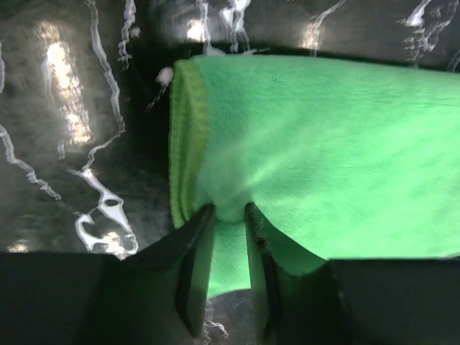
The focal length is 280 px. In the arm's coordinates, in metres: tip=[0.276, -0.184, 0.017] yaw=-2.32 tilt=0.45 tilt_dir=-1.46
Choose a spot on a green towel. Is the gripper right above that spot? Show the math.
Green towel: pixel (341, 147)
Going straight down, the gripper lands at: (227, 211)
Error right in the image: about 0.062 m
Error up in the image: about 0.030 m
Image right, in the arm's axes = (cos(yaw), sin(yaw)) = (cos(-2.32), sin(-2.32)) = (-0.681, -0.732)
Image up, in the arm's axes = (-sin(yaw), cos(yaw)) = (0.732, -0.681)
Move = error right * image right + error up * image up = 0.062 * (-0.681, -0.732) + 0.030 * (0.732, -0.681) = (-0.020, -0.066) m
Target = tip + move = (0.276, -0.184) + (-0.020, -0.066) = (0.256, -0.250) m
Length of the move = sqrt((-0.020)^2 + (-0.066)^2) = 0.069 m
Lined up (within 0.02 m)? 0.069 >= 0.02, so no
